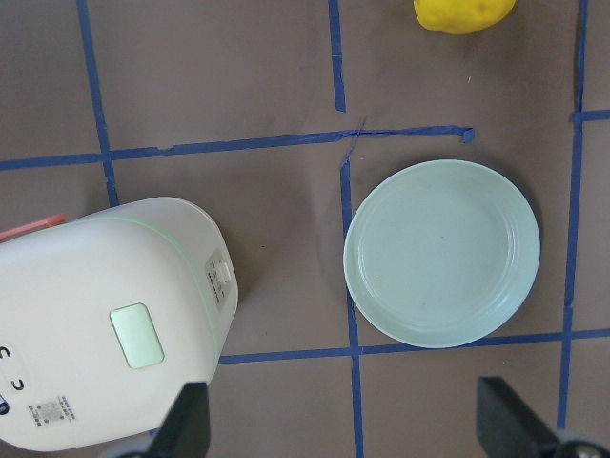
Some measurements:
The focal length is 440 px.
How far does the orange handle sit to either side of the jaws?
Left: 20.0 cm.
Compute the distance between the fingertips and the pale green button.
18.8 cm.
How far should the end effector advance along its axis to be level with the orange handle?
17.5 cm.
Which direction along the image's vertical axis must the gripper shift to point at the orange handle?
Up.
